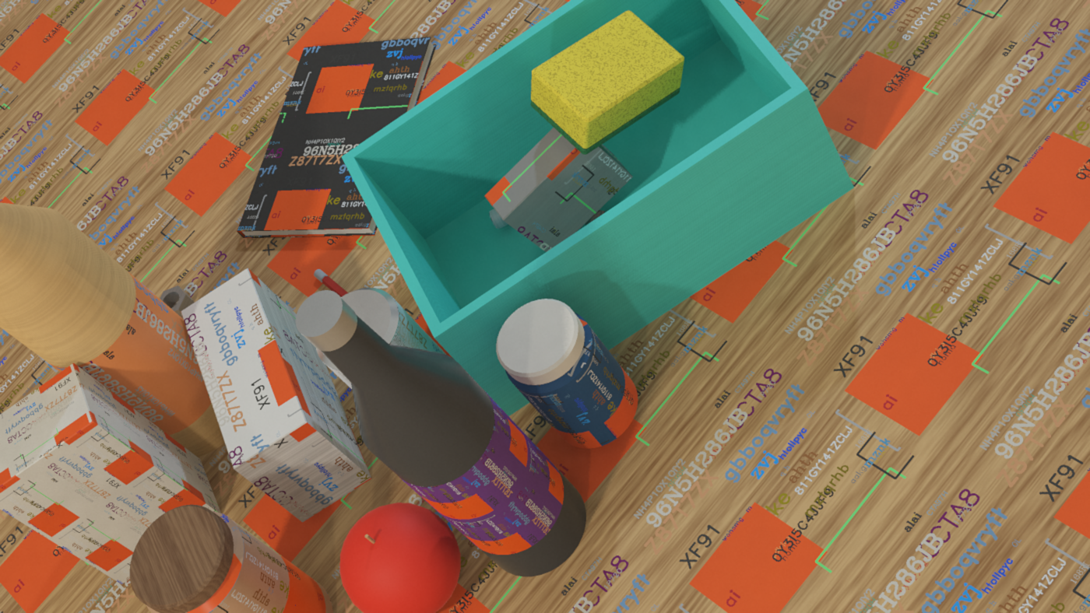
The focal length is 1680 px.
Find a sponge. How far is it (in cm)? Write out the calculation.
Location: (606, 82)
Opposite edges: (546, 120), (666, 41)
Apparent size = √((666 − 546)² + (120 − 41)²) = 144 px
Actual size ≈ 10.2 cm
Distance from the camera = focal length × actual size / apparent size = 1680 × 10.2 / 144 = 119.0 cm
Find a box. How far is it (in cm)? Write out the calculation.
Location: (93, 471)
Opposite edges: (51, 541), (145, 418)
Apparent size = √((145 − 51)² + (541 − 418)²) = 155 px
Actual size ≈ 11.1 cm
Distance from the camera = focal length × actual size / apparent size = 1680 × 11.1 / 155 = 120.3 cm
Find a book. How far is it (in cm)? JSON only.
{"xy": [326, 128], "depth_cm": 144.7}
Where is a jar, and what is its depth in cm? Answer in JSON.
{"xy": [216, 569], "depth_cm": 108.3}
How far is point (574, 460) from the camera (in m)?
1.186
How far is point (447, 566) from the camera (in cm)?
113.1
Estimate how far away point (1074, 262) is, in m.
1.106
